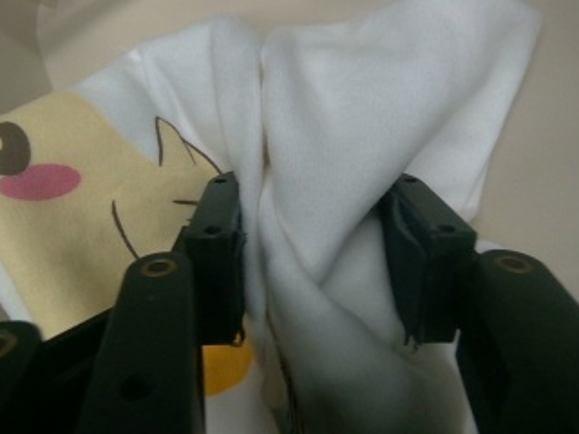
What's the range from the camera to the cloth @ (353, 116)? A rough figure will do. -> 4 inches.
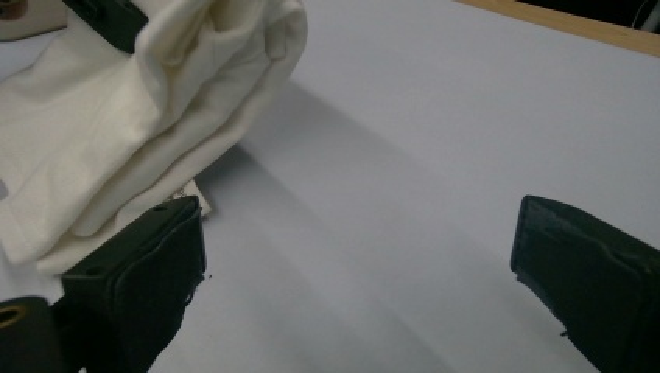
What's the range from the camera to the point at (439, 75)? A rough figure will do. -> 10 inches.
